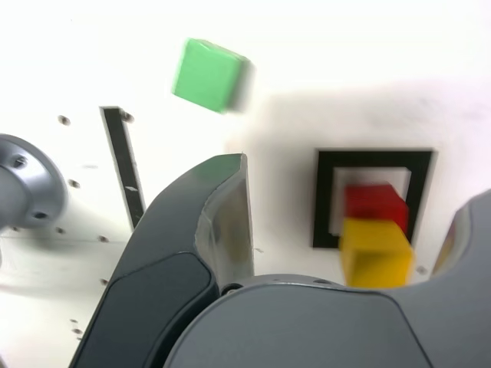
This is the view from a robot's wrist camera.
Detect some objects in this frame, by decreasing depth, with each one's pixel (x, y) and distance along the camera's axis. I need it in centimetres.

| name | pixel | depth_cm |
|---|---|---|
| gray metal cylinder | [33, 192] | 29.3 |
| red cube | [373, 202] | 24.0 |
| green cube | [208, 76] | 20.5 |
| yellow cube | [375, 253] | 20.4 |

